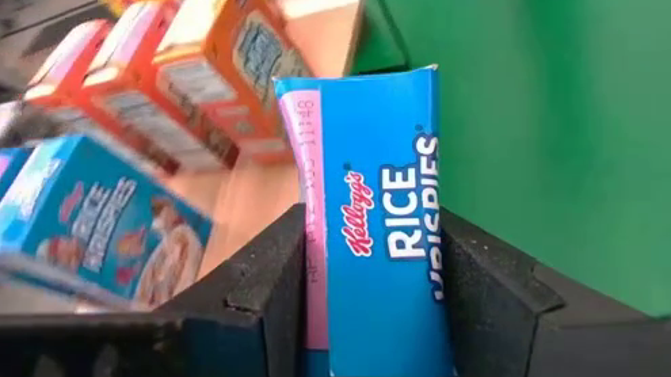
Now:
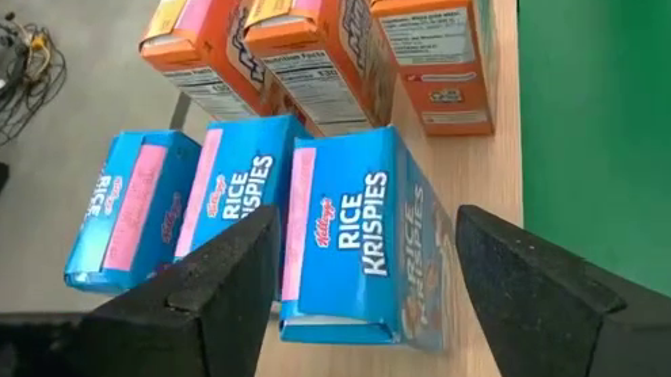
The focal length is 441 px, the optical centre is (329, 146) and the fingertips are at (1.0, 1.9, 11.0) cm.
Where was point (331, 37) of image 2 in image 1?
[144, 81]
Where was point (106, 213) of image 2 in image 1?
out of view
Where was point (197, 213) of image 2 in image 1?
[4, 201]
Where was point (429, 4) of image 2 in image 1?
[181, 55]
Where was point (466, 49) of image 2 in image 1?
[227, 89]
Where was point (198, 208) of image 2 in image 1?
[6, 197]
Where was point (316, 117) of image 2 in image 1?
[169, 146]
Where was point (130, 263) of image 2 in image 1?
out of view
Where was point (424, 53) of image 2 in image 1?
[203, 92]
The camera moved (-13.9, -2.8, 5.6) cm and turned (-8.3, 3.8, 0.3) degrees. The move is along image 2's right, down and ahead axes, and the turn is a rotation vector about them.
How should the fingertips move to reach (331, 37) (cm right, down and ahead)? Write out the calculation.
In image 1: (144, 81)
Lens distortion: small
Without the rotation = (144, 81) rotated by (8.3, -3.8, -0.3) degrees = (101, 12)
Shift in x = 101 - 331 = -230 px
Pixels from centre = 101 - 329 = -228 px
Depth = (focal length * move right - pixels from centre * move ahead) / shift = (441 * (-13.9) - (-228) * 5.6) / (-230) = (-6129.9 - (-1276.8)) / (-230) = -4853.1 / (-230) = 21.1 cm
Right of the camera = (x - centre x) * depth / focal length = (331 - 329) * 21.1 / 441 = 0.1 cm
Down from the camera = (y - centre y) * depth / focal length = (37 - 146) * 21.1 / 441 = -5.2 cm
Offset = (right, down, depth) - fingertips = (0.1, -5.2, 21.1) - (1.0, 1.9, 11.0) = (-0.9, -7.1, 10.1) cm
If I closed now, would that point be between the fingertips? no
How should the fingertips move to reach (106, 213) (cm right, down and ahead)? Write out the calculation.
In image 1: out of view, so can't triangulate
Depth ~ 18.1 cm
Right of the camera = (x - centre x) * depth / focal length = (106 - 329) * 18.1 / 441 = -9.2 cm
Down from the camera = (y - centre y) * depth / focal length = (213 - 146) * 18.1 / 441 = 2.7 cm
Offset = (right, down, depth) - fingertips = (-9.2, 2.7, 18.1) - (1.0, 1.9, 11.0) = (-10.2, 0.8, 7.1) cm
If I closed now, would that point be between the fingertips? no
